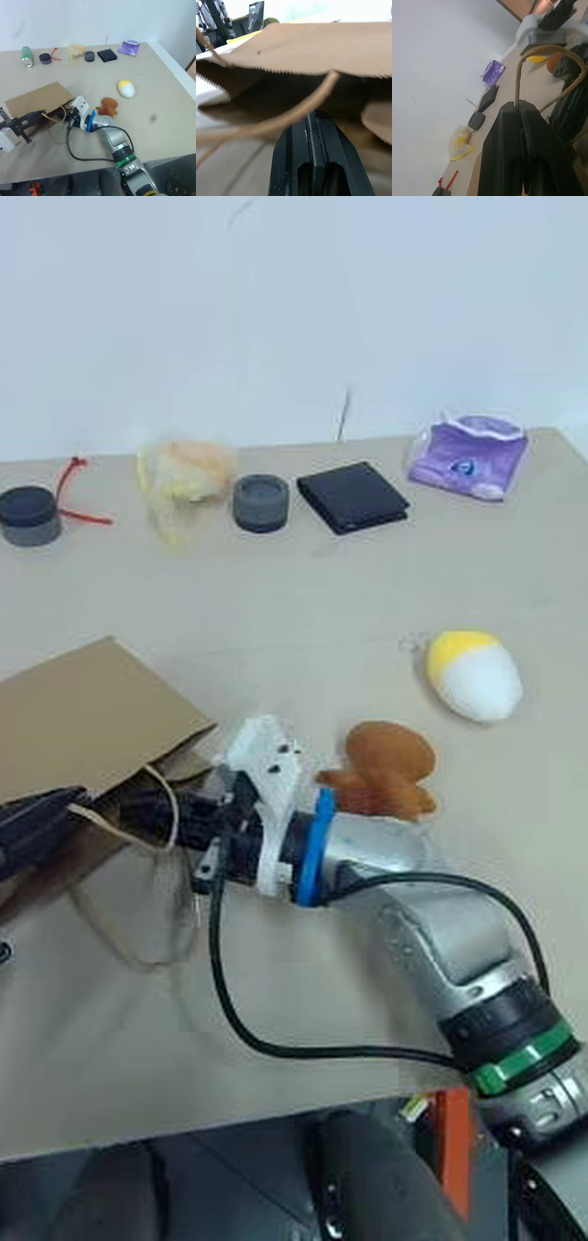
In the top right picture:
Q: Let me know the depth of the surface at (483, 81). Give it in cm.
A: 74.9 centimeters, roughly.
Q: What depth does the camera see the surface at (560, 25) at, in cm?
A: Somewhere near 12.8 centimeters.
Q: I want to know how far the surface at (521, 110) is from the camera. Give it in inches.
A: The camera is 3.1 inches from the surface at (521, 110).
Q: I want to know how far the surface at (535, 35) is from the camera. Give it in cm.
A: Estimated at 13.0 centimeters.
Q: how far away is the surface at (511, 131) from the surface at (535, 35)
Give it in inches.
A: I get 3.8 inches.
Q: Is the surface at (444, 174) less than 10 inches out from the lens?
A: Nope.
